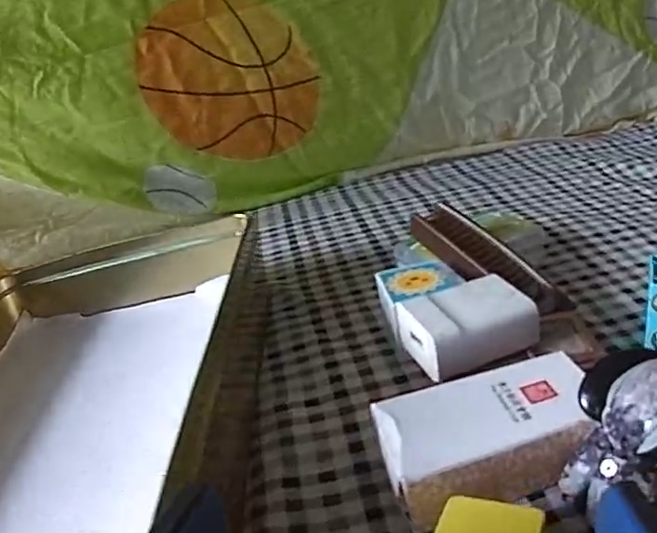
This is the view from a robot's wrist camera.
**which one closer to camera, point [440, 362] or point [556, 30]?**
point [440, 362]

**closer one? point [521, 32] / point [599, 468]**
point [599, 468]

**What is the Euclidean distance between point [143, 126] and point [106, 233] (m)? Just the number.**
0.112

